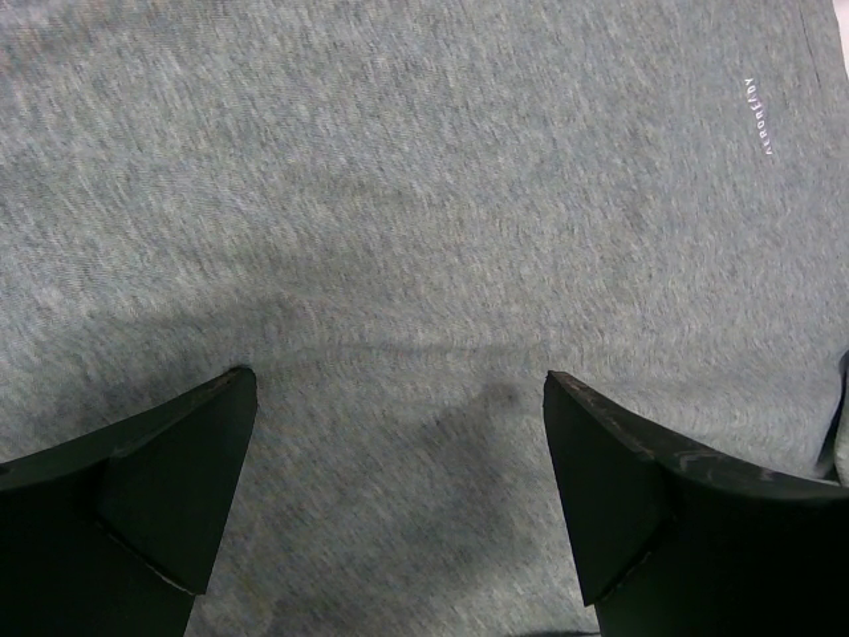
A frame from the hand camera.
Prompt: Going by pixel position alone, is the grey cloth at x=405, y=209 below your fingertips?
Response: No.

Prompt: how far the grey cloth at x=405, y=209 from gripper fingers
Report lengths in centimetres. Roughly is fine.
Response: 6 cm.

